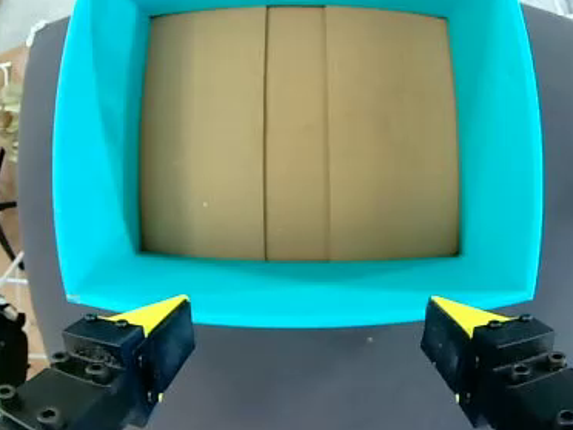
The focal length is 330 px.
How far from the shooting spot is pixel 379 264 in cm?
32.2

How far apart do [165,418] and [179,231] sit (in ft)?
0.956

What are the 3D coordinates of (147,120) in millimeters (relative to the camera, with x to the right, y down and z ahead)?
(-159, -102, 334)

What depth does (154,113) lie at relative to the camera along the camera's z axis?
333mm

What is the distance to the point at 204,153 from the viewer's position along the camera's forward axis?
0.334 metres

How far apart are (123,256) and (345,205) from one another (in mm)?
238

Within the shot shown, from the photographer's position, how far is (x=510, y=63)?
19.6 centimetres

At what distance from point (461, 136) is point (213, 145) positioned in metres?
0.268

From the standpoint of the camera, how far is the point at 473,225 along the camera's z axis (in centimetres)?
29.8

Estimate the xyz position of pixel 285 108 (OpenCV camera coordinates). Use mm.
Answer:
(-2, -109, 324)

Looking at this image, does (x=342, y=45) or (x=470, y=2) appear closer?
(x=470, y=2)

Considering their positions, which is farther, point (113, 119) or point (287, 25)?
point (287, 25)

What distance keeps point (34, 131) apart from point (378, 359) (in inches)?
21.56

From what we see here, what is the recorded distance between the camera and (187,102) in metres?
0.329

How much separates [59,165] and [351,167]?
274 millimetres

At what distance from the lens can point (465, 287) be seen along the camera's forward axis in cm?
23.3

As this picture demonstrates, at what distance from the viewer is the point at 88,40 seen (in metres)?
0.222

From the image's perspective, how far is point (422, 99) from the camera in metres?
0.314

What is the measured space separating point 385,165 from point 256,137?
13.7cm

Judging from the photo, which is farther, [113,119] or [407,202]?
[407,202]

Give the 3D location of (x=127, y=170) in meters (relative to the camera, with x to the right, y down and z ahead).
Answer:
(-0.171, -0.043, 0.317)
